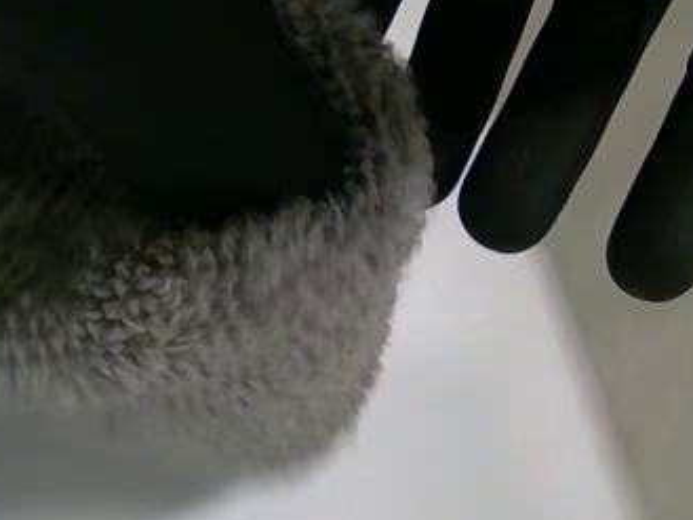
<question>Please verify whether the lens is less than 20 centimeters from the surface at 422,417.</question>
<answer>no</answer>
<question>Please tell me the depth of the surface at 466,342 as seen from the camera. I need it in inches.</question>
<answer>approx. 18.4 inches</answer>
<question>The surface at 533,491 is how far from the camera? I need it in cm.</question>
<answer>approx. 47.8 centimeters</answer>
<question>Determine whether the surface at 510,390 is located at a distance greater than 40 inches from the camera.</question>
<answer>no</answer>
